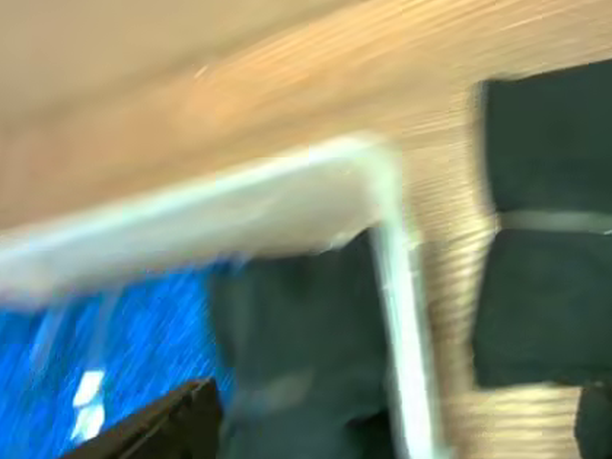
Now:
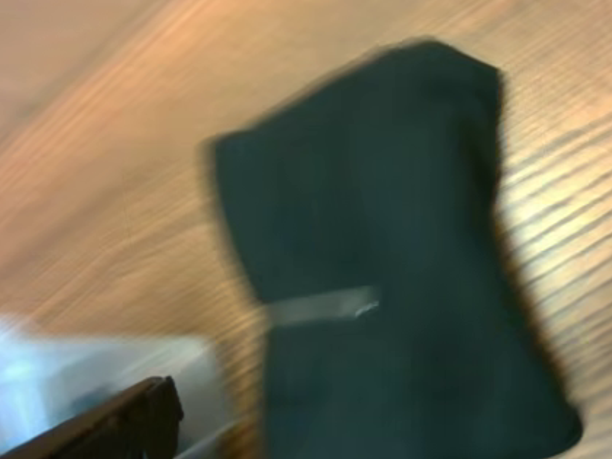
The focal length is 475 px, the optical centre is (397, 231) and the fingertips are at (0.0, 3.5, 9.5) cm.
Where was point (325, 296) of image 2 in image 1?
[574, 214]
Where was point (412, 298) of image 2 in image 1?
out of view
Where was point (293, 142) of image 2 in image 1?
[570, 96]
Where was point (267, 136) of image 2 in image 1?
[539, 87]
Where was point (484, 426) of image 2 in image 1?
out of view
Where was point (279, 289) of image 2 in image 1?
[521, 202]
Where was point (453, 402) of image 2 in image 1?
out of view
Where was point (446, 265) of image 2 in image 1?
out of view
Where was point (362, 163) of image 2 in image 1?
out of view
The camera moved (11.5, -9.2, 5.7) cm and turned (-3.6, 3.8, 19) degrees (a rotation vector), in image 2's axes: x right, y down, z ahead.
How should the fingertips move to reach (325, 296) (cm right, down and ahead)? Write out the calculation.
Same point in image 1: (574, 214)
Lens distortion: small
With the camera's turn undone = (574, 214) rotated by (3.6, -3.8, -19) degrees = (521, 134)
Shift in x = 521 - 325 = 196 px
Pixels from centre = 521 - 397 = 124 px
Depth = (focal length · move right - pixels from centre · move ahead) / shift = (475 · 11.5 - 124 · 5.7) / 196 = (5462.5 - 706.8) / 196 = 4755.7 / 196 = 24.3 cm
Right of the camera = (x - centre x) · depth / focal length = (325 - 397) · 24.3 / 475 = -3.7 cm
Down from the camera = (y - centre y) · depth / focal length = (296 - 231) · 24.3 / 475 = 3.3 cm
From the fingertips = (right, down, depth) - fingertips = (-3.7, 3.3, 24.3) - (0.0, 3.5, 9.5) = (-3.7, -0.2, 14.8) cm
Between the fingers? no
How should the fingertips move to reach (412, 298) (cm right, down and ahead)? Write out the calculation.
Same point in image 1: out of view, so can't triangulate
Depth by eye ≈ 22.2 cm
Right of the camera = (x - centre x) · depth / focal length = (412 - 397) · 22.2 / 475 = 0.7 cm
Down from the camera = (y - centre y) · depth / focal length = (298 - 231) · 22.2 / 475 = 3.1 cm
From the fingertips = (right, down, depth) - fingertips = (0.7, 3.1, 22.2) - (0.0, 3.5, 9.5) = (0.7, -0.4, 12.7) cm
Between the fingers? no
